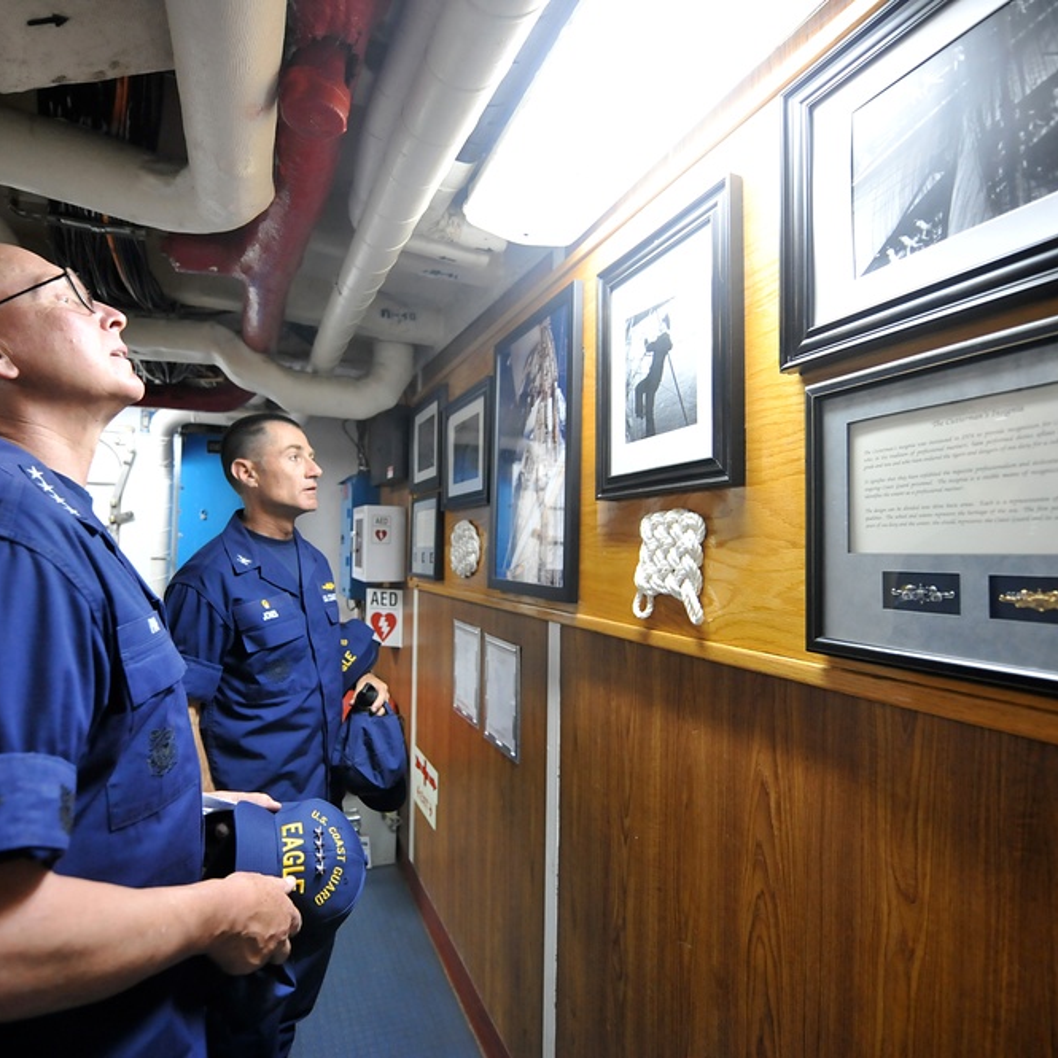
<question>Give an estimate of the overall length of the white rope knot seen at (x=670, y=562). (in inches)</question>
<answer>6 inches</answer>
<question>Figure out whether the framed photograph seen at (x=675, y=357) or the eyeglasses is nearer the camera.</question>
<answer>the eyeglasses</answer>
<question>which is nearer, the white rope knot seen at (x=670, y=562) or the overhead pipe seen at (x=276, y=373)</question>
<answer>the white rope knot</answer>
